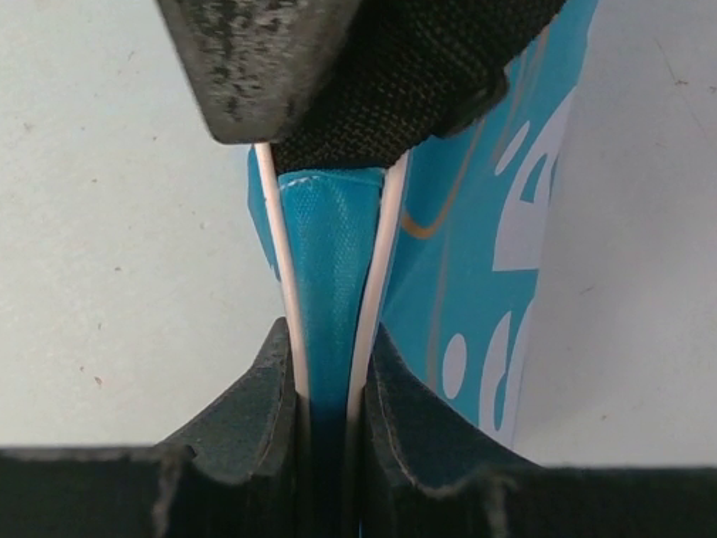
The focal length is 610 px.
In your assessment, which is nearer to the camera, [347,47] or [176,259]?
[347,47]

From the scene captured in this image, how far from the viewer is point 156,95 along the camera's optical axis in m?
0.279

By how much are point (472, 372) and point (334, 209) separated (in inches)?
5.17

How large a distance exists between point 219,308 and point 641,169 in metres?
0.234

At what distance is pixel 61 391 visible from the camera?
0.902 feet

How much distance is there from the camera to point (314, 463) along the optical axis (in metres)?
0.100

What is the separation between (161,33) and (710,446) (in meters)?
0.363

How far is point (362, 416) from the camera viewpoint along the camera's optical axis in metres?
0.100

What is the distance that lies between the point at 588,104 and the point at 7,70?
0.284m

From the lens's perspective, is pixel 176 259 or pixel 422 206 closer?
pixel 422 206

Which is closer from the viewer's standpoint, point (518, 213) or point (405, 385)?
point (405, 385)

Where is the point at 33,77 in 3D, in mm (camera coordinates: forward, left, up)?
(268, 146, 86)

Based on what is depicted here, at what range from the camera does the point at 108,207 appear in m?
0.276

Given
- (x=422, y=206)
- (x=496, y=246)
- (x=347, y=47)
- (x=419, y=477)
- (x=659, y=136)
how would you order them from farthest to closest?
1. (x=659, y=136)
2. (x=496, y=246)
3. (x=422, y=206)
4. (x=347, y=47)
5. (x=419, y=477)

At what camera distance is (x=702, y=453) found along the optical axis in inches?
13.64

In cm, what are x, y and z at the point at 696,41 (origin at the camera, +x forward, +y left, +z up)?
(33.7, -18.5, 12.5)

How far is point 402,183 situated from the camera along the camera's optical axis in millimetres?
101

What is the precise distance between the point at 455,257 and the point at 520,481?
0.502 feet

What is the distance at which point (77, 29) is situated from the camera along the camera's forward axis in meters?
0.271

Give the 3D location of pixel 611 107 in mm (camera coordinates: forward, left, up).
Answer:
(328, -134, 86)

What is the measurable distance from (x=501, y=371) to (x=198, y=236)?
149 millimetres

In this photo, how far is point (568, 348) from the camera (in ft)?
1.073

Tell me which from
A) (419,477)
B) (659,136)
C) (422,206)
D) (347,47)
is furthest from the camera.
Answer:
(659,136)
